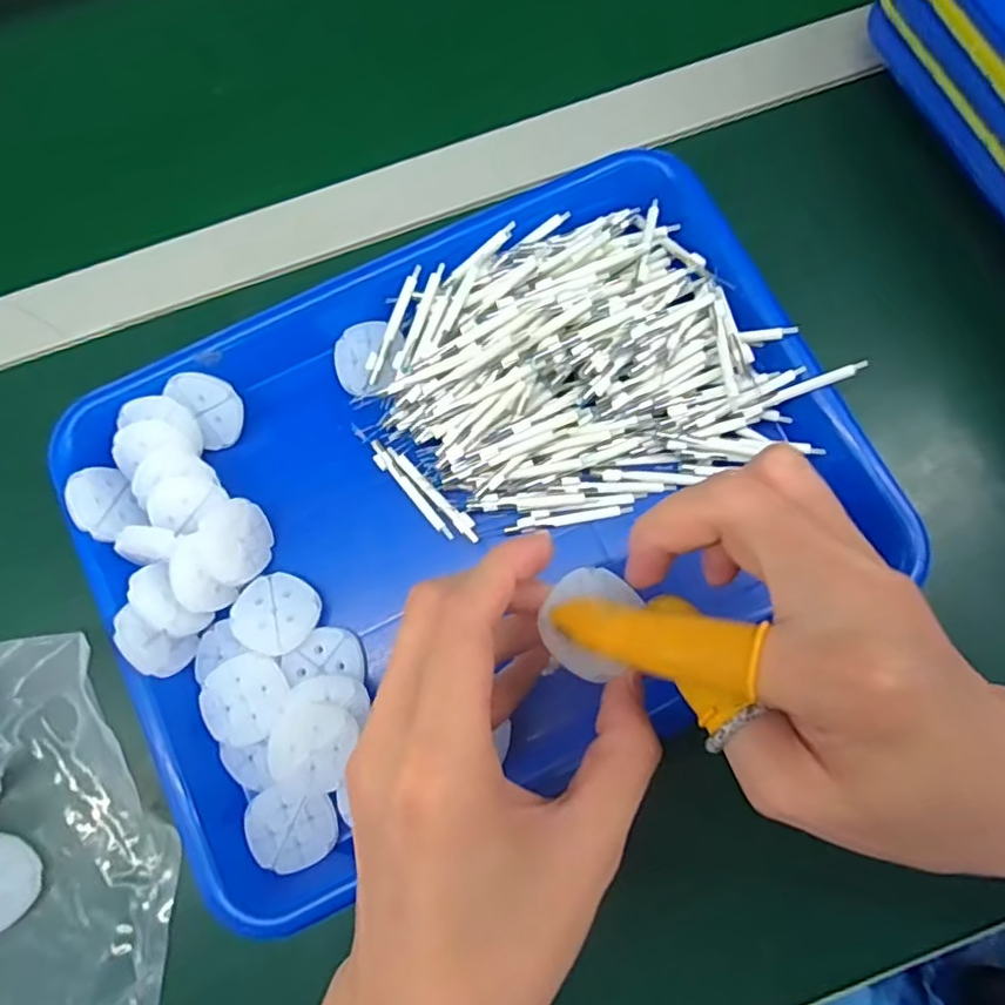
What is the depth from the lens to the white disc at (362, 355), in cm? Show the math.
Edge pixels: (367, 321), (367, 394)
True size parallel to the image plane ≈ 3.5 cm
Apparent size = 394 - 321 = 73 px
Focal length ≈ 670 px
Distance = focal length · true size / apparent size = 670 · 3.5 / 73 = 32.1 cm
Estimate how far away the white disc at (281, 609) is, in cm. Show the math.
Edge pixels: (304, 580), (246, 648)
True size parallel to the image plane ≈ 3.9 cm
Apparent size = √((304 - 246)² + (648 - 580)²) = 89 px
Distance = focal length · true size / apparent size = 670 · 3.9 / 89 = 29.4 cm
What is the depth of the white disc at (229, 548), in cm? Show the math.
Edge pixels: (233, 498), (233, 587)
True size parallel to the image plane ≈ 3.9 cm
Apparent size = 587 - 498 = 89 px
Distance = focal length · true size / apparent size = 670 · 3.9 / 89 = 29.4 cm
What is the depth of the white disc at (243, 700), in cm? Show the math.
Edge pixels: (245, 652), (245, 748)
True size parallel to the image plane ≈ 4.1 cm
Apparent size = 748 - 652 = 96 px
Distance = focal length · true size / apparent size = 670 · 4.1 / 96 = 28.6 cm
